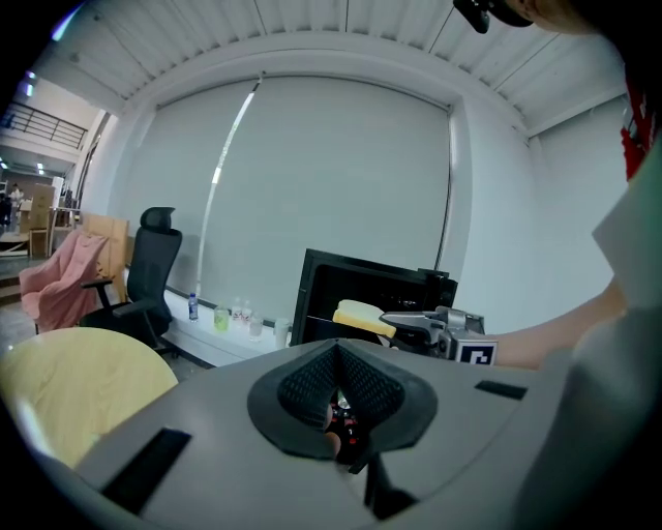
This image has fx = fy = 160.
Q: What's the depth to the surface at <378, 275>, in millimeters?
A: 405 mm.
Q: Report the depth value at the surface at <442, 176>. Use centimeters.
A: 96.3 cm.
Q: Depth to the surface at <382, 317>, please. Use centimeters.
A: 25.9 cm.
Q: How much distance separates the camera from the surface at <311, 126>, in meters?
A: 0.924 m.
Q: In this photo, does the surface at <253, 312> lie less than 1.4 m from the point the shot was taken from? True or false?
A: True.
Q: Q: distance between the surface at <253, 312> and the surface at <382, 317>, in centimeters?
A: 104.8 cm.
